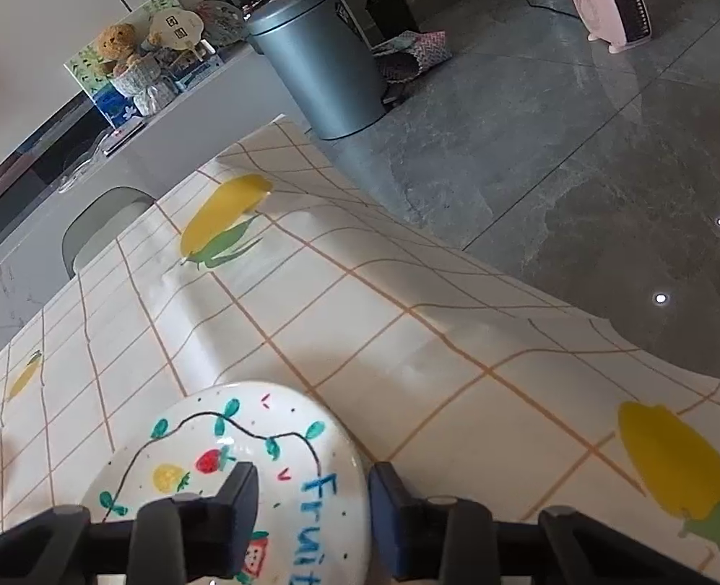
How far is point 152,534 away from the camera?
7.5 cm

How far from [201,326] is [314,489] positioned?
0.443 feet

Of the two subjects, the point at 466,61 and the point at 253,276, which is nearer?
the point at 253,276

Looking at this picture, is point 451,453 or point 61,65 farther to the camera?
point 61,65

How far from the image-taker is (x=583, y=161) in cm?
87.2

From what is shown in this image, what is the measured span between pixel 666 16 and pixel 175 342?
1.455 m

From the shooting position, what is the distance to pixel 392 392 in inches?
7.27

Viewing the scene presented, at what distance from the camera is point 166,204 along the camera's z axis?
1.466 ft

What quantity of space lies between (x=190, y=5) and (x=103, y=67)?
32.6cm

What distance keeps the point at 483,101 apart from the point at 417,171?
27.5 cm

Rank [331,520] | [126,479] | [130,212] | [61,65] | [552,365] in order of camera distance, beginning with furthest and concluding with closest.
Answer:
1. [61,65]
2. [130,212]
3. [126,479]
4. [552,365]
5. [331,520]

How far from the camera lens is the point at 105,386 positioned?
286 mm

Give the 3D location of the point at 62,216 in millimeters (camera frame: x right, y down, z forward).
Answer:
(-771, -217, 1262)

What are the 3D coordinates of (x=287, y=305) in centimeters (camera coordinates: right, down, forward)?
(-3.4, 0.6, 25.3)

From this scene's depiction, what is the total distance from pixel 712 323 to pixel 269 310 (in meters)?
0.559

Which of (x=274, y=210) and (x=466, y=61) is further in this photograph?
(x=466, y=61)

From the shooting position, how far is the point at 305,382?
209 mm

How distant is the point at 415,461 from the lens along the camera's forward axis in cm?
16.2

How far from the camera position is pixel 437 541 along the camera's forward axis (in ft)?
0.292

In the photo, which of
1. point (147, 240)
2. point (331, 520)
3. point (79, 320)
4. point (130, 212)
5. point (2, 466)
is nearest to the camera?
point (331, 520)

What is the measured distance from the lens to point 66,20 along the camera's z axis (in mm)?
1267

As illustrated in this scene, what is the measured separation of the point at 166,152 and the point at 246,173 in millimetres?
1055

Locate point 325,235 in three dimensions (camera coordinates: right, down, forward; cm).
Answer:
(-1.8, -3.1, 28.8)
